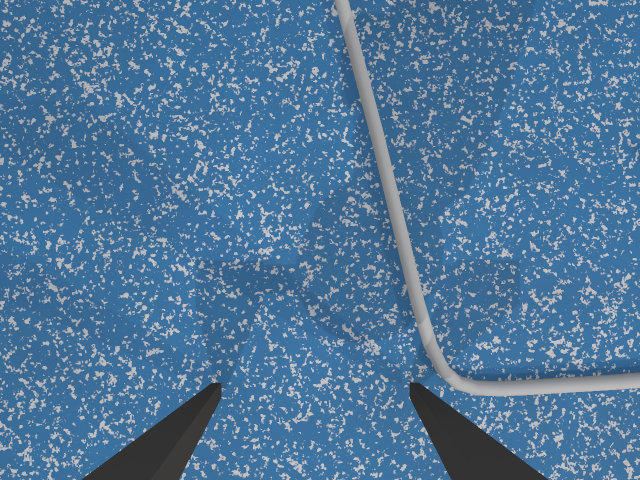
**Question:** With 23 millimeters more along my pointing direction, would I still be short of the spot at pixel column 552, row 60? Yes or no?
**Answer:** no

**Question:** gap between jaw tips and the spot at pixel column 563, row 309?
**Answer:** The Euclidean distance from the gripper fingertips to the spot at pixel column 563, row 309 is 131 millimeters.

**Question:** Determine the left-right offset of the spot at pixel column 387, row 102 from the fingertips.
**Answer:** Taken left-right from the claw, the spot at pixel column 387, row 102 is located 36 millimeters to the right.

**Question:** Quick one: lateral offset from the jaws to the spot at pixel column 552, row 60?
**Answer:** Measured left/right from the fingertips, the spot at pixel column 552, row 60 sits 122 millimeters to the right.

**Question:** What is the distance between the camera and the spot at pixel column 387, row 102?
**Answer:** Seen from the camera, the spot at pixel column 387, row 102 lies at a depth of 136 millimeters.

**Question:** Looking at the wrist feed, should the fingers be moved up or down to point at the spot at pixel column 552, row 60?
**Answer:** From the wrist cam's viewpoint, getting the tool on the spot at pixel column 552, row 60 means going up.

